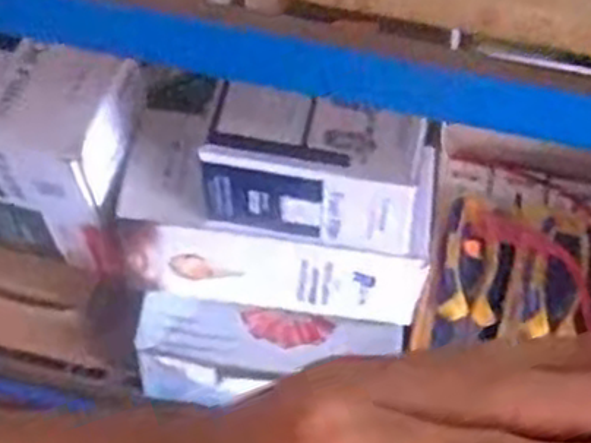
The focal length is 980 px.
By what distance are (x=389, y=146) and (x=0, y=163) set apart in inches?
10.22

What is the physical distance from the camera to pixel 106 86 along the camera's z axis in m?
0.637

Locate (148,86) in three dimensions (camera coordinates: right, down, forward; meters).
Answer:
(-0.104, -0.095, 0.693)

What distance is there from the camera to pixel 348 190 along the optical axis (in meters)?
0.599

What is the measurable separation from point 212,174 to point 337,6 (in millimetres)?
279

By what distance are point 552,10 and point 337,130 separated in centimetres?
29.3

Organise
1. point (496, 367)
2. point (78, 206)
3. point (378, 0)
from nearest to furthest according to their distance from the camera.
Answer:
point (496, 367) < point (378, 0) < point (78, 206)

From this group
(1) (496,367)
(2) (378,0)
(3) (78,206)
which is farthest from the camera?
(3) (78,206)

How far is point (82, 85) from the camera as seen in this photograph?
63.5cm

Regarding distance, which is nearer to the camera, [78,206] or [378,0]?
[378,0]

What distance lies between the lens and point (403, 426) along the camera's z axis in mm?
276

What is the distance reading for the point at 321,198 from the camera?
1.989 ft

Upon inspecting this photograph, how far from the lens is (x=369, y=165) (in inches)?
23.22

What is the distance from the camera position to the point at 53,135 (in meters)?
0.623

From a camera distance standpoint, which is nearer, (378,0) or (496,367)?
(496,367)

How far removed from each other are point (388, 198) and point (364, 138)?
39 millimetres

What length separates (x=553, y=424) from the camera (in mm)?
273

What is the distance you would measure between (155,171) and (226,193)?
3.25 inches

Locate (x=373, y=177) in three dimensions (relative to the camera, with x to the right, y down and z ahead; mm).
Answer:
(47, -26, 590)

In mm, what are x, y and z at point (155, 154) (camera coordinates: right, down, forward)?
(-98, -47, 690)

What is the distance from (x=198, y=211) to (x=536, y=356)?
413mm

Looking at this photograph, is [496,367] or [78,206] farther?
[78,206]

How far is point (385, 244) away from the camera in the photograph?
0.640 meters
